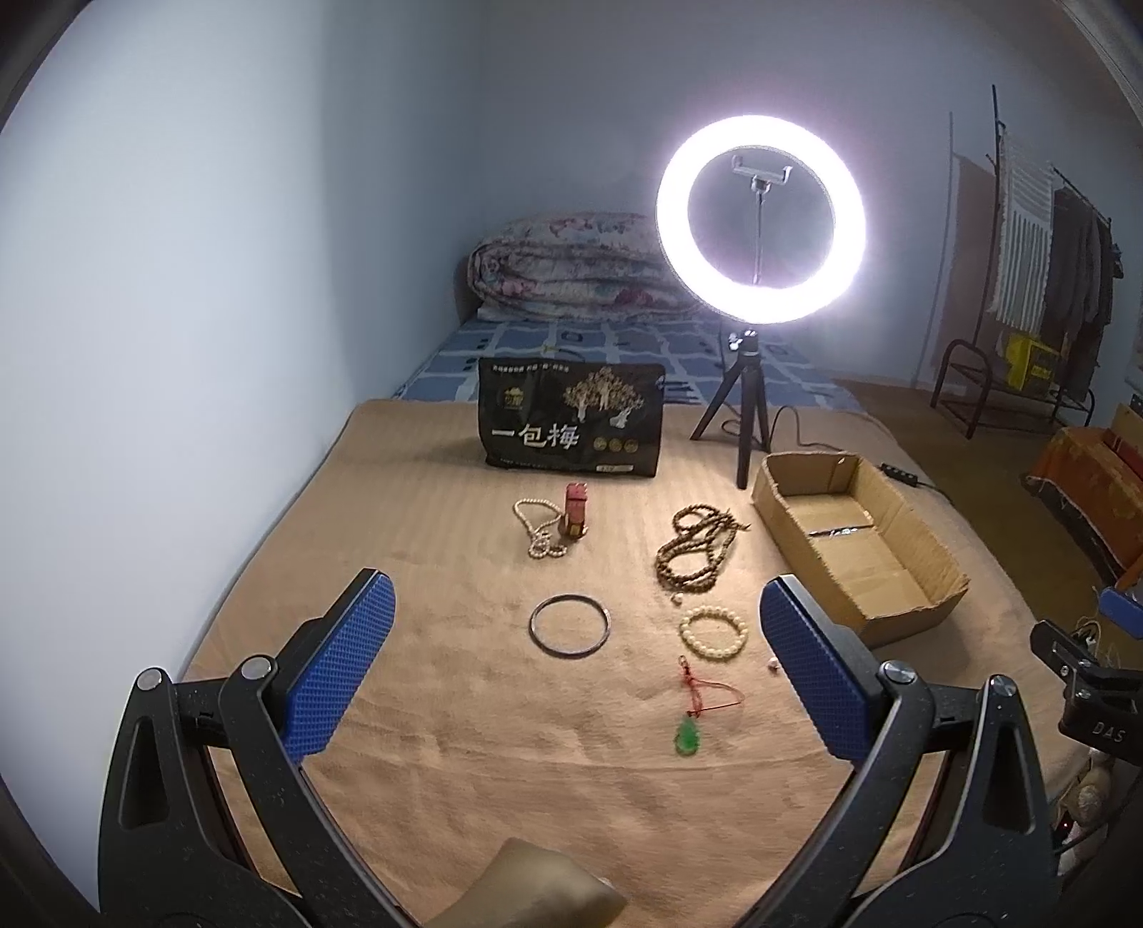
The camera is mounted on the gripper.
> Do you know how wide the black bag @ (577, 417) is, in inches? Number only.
5.6
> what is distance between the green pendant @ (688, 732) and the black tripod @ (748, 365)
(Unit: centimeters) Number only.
44.2
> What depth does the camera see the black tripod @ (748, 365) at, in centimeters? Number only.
54.0
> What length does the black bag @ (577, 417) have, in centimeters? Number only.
23.4
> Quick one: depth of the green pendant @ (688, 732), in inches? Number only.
10.9
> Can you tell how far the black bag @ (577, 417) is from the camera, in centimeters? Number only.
55.5
